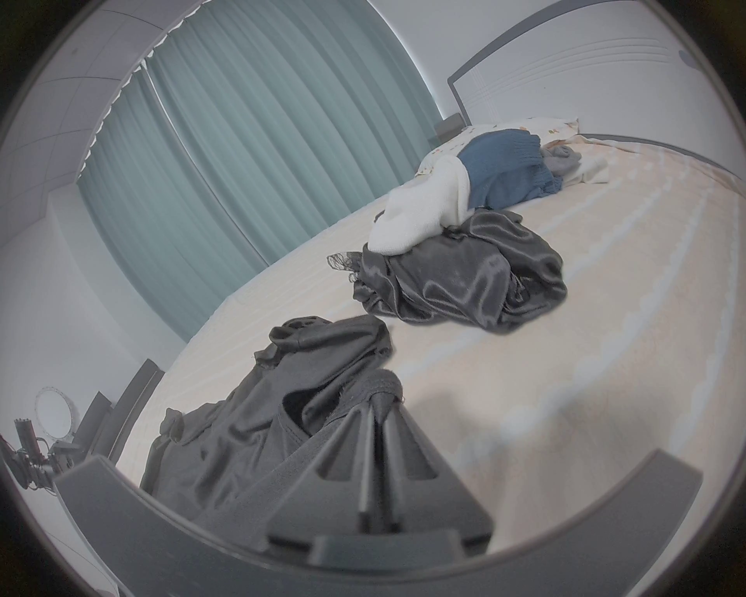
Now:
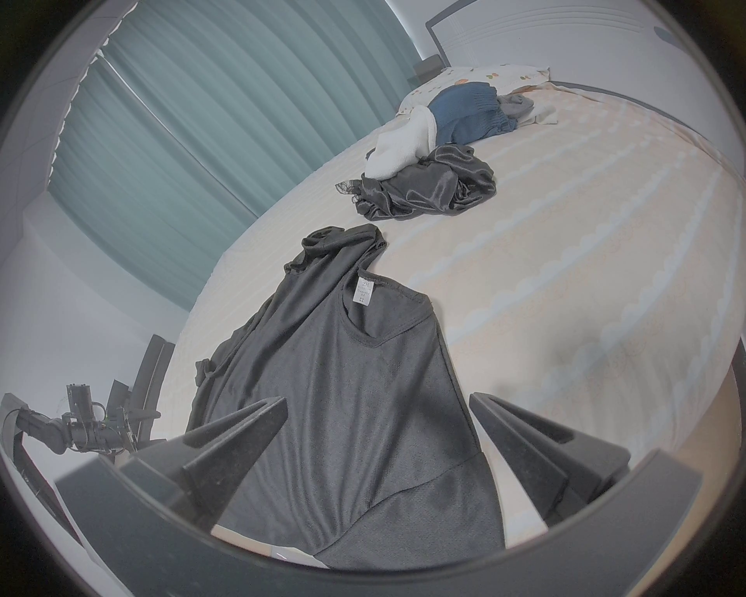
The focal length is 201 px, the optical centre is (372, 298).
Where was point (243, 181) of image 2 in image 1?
[258, 227]
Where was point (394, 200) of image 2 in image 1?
[405, 292]
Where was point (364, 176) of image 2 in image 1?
[366, 248]
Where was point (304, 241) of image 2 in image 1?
[275, 332]
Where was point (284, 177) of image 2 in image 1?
[299, 229]
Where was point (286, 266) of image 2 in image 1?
[255, 355]
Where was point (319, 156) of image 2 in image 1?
[336, 212]
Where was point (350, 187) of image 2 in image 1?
[347, 261]
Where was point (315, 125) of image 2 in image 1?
[334, 180]
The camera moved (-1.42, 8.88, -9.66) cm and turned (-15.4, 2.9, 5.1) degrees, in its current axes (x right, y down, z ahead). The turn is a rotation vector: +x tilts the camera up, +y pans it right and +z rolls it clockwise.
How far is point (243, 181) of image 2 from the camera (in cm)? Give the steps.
Same point in image 1: (258, 227)
Lens distortion: too large to triangulate
Depth by eye ~ 123.1 cm
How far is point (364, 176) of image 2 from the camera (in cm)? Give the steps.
Same point in image 1: (366, 248)
Lens distortion: too large to triangulate
Depth by eye ~ 32.9 cm
